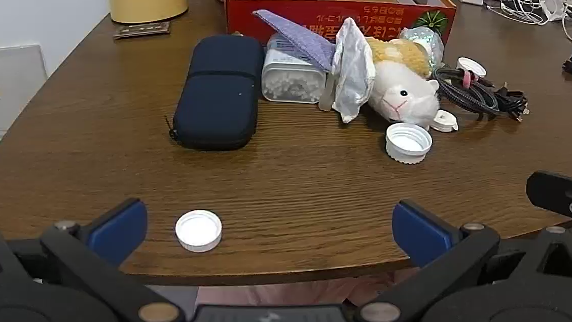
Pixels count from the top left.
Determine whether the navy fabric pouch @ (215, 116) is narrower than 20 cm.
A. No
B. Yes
B. Yes

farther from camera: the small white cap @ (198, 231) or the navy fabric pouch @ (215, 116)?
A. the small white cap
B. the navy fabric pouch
B. the navy fabric pouch

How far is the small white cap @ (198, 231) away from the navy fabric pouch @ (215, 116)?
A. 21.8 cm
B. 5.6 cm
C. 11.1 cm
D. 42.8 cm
C. 11.1 cm

